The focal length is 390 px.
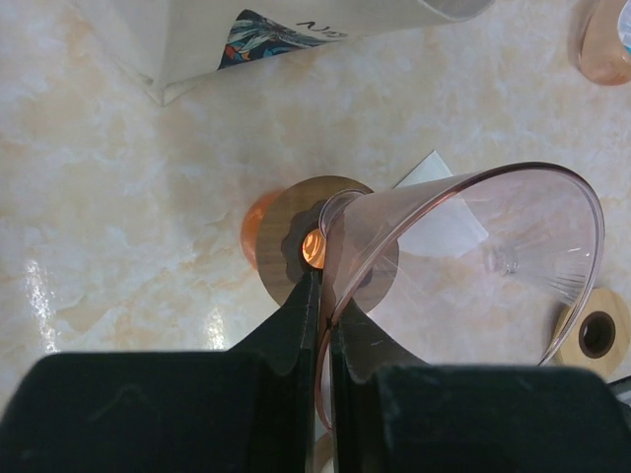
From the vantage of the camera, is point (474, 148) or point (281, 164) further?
point (474, 148)

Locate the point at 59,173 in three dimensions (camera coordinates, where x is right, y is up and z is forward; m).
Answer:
(-0.228, 0.055, 0.333)

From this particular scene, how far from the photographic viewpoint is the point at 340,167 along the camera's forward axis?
40.4 cm

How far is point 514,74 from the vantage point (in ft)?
1.51

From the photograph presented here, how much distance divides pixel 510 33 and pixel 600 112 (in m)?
0.17

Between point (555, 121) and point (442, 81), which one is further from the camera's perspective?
point (555, 121)

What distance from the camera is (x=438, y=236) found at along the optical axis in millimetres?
203

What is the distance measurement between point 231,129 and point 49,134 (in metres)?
0.15

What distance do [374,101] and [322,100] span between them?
5.7 centimetres

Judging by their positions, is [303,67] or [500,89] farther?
[500,89]

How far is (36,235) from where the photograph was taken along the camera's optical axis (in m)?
0.33

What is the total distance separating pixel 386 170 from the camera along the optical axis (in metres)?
0.42

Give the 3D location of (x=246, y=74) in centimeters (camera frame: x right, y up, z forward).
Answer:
(-7.1, 15.8, 37.2)

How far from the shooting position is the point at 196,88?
360mm

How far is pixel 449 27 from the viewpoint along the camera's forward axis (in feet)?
1.42

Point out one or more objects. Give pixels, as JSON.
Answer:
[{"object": "dripper", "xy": [394, 219]}]

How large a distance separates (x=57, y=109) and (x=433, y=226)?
33.1 centimetres

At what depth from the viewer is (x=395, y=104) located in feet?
1.37
